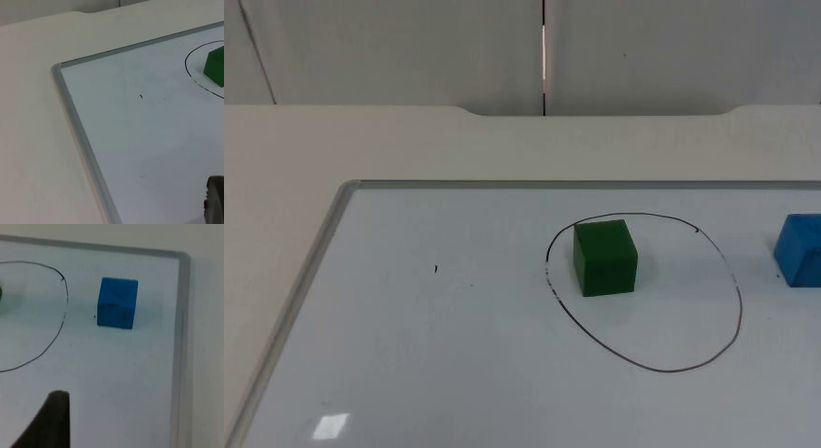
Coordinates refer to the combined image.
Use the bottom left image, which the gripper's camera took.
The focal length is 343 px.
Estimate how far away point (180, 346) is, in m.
0.45
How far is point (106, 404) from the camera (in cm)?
40.4
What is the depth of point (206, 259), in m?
0.55
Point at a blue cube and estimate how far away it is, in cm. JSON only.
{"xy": [117, 303], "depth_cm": 42.9}
